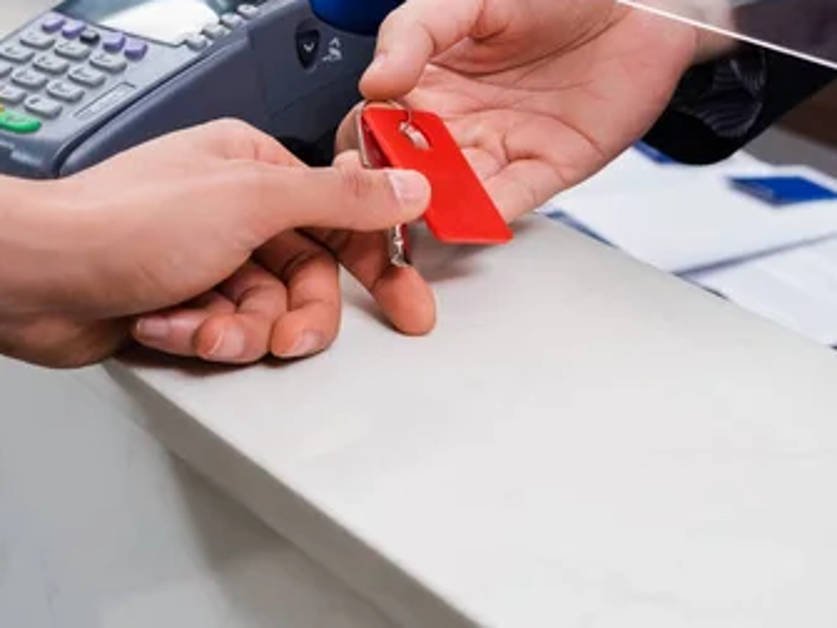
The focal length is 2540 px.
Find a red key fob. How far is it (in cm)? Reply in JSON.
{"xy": [442, 175], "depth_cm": 97.5}
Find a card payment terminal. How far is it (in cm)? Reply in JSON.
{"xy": [170, 61], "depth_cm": 100.0}
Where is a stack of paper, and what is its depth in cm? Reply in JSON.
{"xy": [793, 247], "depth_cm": 110.6}
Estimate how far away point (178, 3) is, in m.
1.04
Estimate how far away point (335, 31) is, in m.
1.05
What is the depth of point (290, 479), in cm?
85.3
